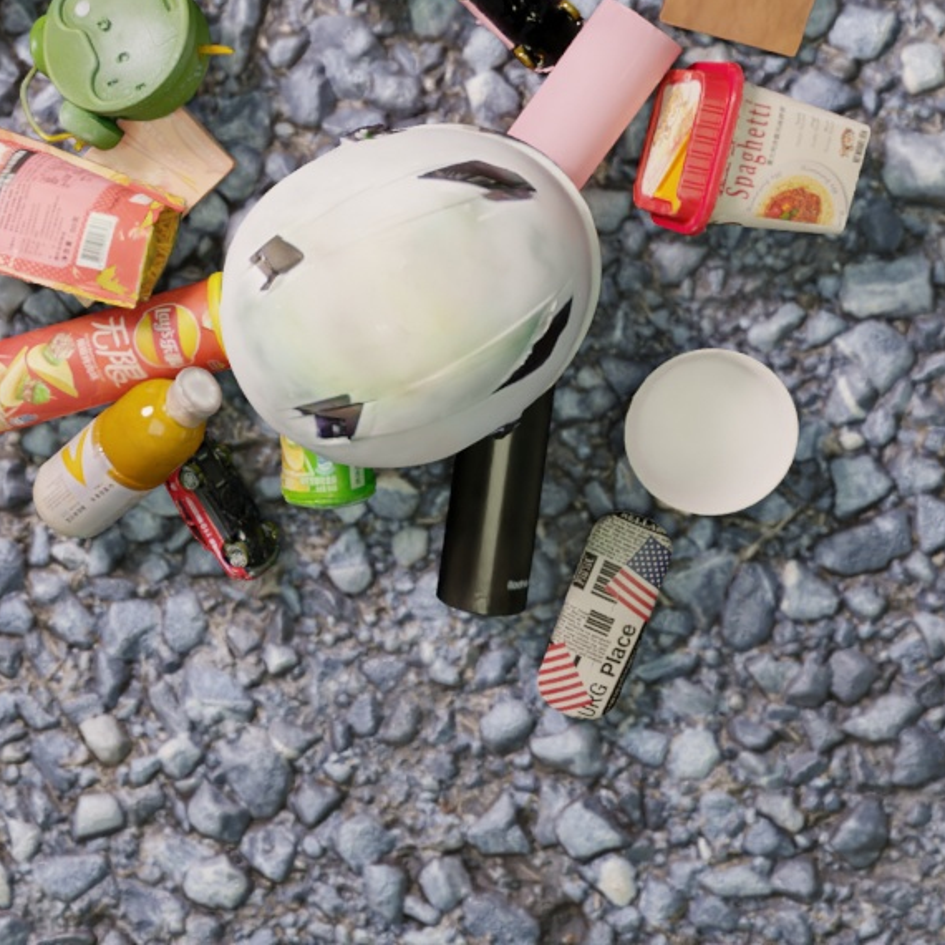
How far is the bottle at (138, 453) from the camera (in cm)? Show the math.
Edge pixels: (41, 518), (215, 379)
True size ≈ 16.1 cm
Apparent size = √((215 − 41)² + (518 − 379)²) = 223 px
Focal length ≈ 1520 px
Depth = focal length × true size ÷ apparent size = 1520 × 16.1 ÷ 223 = 109.7 cm
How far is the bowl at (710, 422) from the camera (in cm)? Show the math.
Edge pixels: (624, 432), (798, 432)
True size ≈ 12.4 cm
Apparent size = 798 − 624 = 174 px
Depth = focal length × true size ÷ apparent size = 1520 × 12.4 ÷ 174 = 108.3 cm
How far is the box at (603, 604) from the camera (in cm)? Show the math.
Edge pixels: (642, 516), (567, 716)
True size ≈ 15.9 cm
Apparent size = √((642 − 567)² + (716 − 516)²) = 214 px
Depth = focal length × true size ÷ apparent size = 1520 × 15.9 ÷ 214 = 112.9 cm
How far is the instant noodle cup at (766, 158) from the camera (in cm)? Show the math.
Edge pixels: (643, 147), (868, 147)
True size ≈ 15.4 cm
Apparent size = 868 − 643 = 225 px
Depth = focal length × true size ÷ apparent size = 1520 × 15.4 ÷ 225 = 104.0 cm
